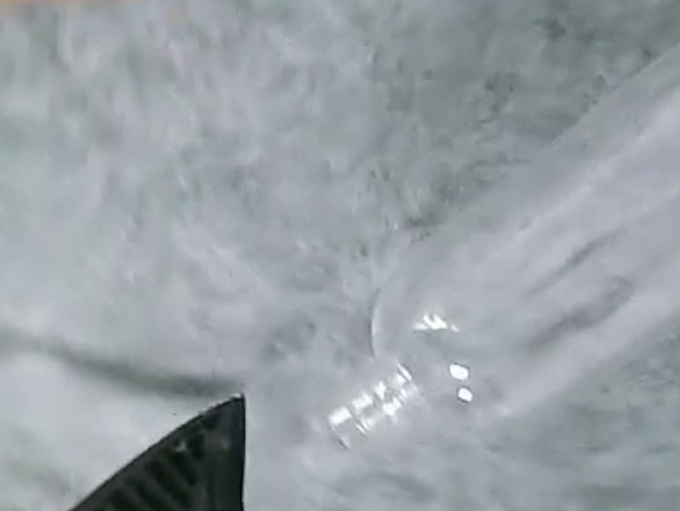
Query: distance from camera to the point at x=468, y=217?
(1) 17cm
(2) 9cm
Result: 1
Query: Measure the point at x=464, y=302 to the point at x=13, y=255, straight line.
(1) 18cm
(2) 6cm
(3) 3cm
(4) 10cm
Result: 4
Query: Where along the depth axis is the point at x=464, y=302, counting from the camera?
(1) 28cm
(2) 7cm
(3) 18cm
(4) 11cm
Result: 3
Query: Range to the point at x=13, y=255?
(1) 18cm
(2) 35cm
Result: 1
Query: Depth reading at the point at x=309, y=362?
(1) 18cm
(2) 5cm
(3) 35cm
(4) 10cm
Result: 1
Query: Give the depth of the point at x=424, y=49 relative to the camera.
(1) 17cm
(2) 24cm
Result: 1
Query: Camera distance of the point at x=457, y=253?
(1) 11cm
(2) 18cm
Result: 2
